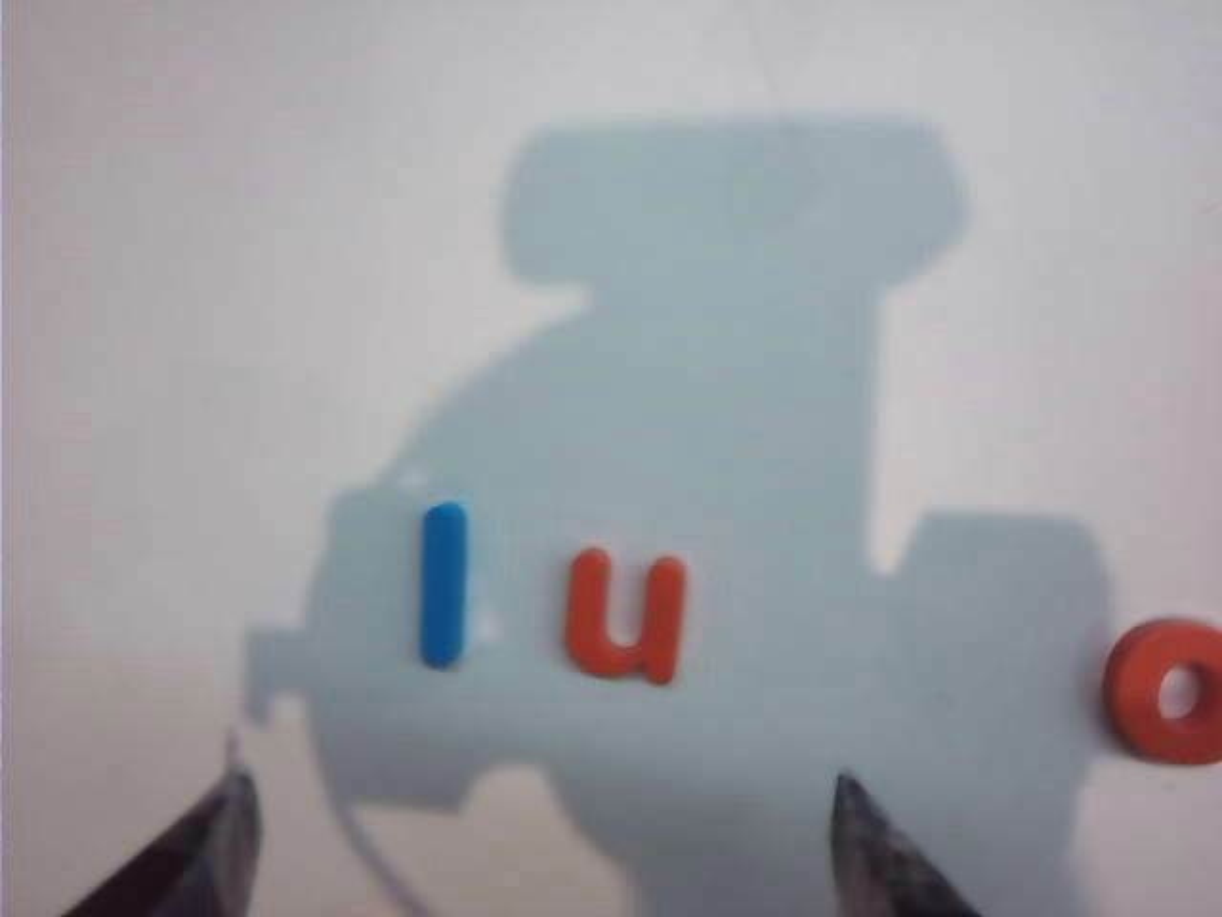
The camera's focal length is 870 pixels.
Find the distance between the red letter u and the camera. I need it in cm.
16.6 cm or so.

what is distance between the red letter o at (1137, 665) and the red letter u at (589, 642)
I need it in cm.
Straight line: 9.7 cm.

